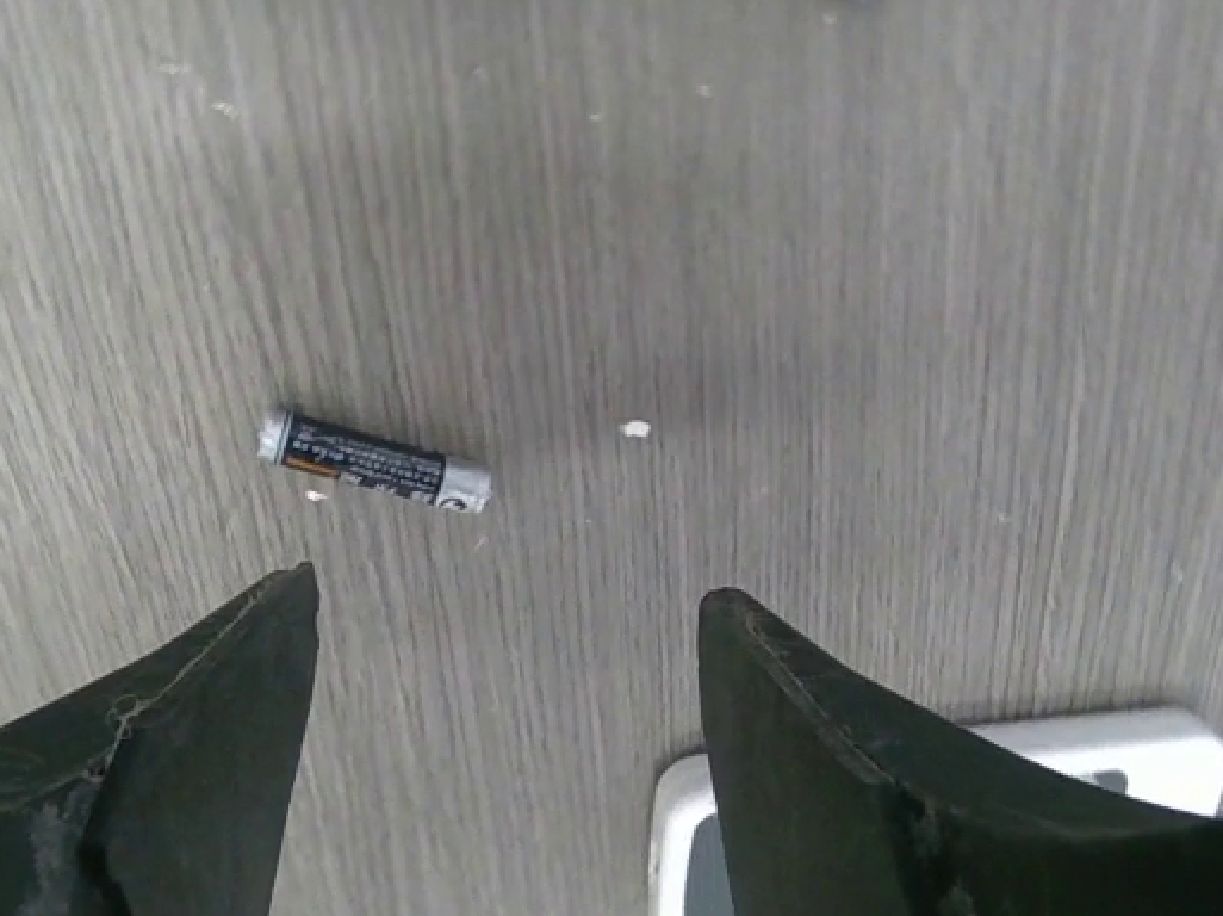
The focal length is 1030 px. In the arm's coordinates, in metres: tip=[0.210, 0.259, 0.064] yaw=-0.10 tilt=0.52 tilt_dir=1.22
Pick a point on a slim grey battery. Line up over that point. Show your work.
Slim grey battery: at (330, 452)
Going straight down, the gripper lands at: (470, 477)
Gap right in the image ≈ -0.026 m
Gap up in the image ≈ 0.006 m
Image right, in the arm's axes = (cos(yaw), sin(yaw)) = (cos(-0.10), sin(-0.10)) = (0.995, -0.100)
Image up, in the arm's axes = (-sin(yaw), cos(yaw)) = (0.100, 0.995)
Move = gap right × image right + gap up × image up = -0.026 × (0.995, -0.100) + 0.006 × (0.100, 0.995) = (-0.025, 0.009) m
Target = tip + move = (0.210, 0.259) + (-0.025, 0.009) = (0.185, 0.268) m
Length of the move = √((-0.025)² + 0.009²) = 0.027 m
Lined up before moving (within 0.02 m)? 0.027 ≥ 0.02, so no
